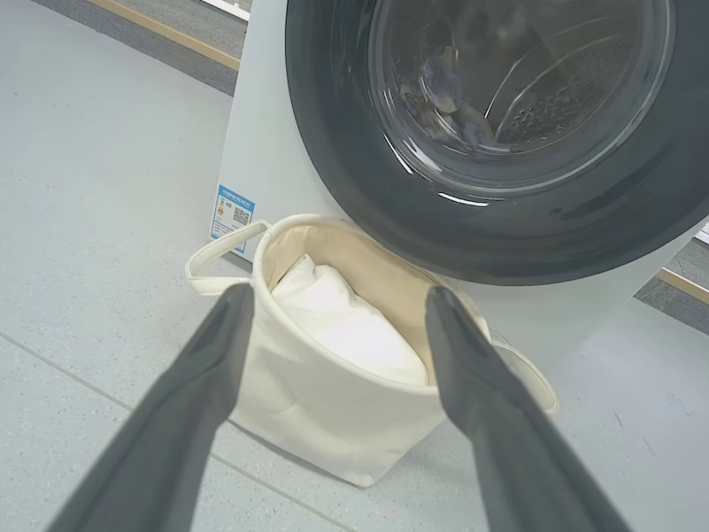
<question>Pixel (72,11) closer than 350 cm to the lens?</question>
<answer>yes</answer>
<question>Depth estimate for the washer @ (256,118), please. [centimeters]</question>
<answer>I'd estimate 61.4 cm.</answer>
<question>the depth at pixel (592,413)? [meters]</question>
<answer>The depth is 0.828 m.</answer>
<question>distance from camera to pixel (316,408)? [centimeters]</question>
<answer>I'd estimate 49.5 cm.</answer>
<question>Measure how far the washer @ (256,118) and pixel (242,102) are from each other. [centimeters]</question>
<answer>I'd say 2.8 cm.</answer>
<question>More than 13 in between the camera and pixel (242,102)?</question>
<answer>yes</answer>
